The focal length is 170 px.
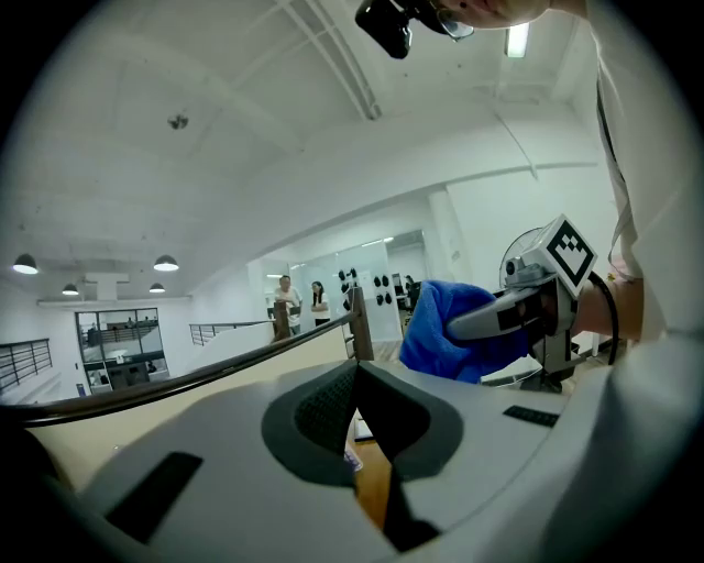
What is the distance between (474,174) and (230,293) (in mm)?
5005

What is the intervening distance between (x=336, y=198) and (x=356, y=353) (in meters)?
1.840

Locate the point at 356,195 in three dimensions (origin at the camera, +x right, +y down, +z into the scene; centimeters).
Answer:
(3.9, -97.7, 180.6)

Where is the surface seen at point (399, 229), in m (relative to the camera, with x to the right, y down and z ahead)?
(1.019, -1.099, 3.499)

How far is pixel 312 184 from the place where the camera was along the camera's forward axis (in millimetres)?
2069

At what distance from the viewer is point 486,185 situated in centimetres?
125.9

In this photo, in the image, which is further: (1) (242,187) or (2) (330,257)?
(2) (330,257)

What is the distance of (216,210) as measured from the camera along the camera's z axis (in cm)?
294.4

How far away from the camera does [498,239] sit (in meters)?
1.252

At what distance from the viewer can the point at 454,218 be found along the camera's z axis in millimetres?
1509

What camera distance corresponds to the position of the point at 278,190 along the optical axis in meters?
2.337

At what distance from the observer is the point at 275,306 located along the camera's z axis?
2522 millimetres

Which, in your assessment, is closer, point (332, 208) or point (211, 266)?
point (332, 208)

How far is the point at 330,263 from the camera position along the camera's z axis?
420.5 centimetres

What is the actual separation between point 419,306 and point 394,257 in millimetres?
3973

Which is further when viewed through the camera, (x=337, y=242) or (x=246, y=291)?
(x=337, y=242)

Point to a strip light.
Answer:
[518,43]

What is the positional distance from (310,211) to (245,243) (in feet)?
5.113
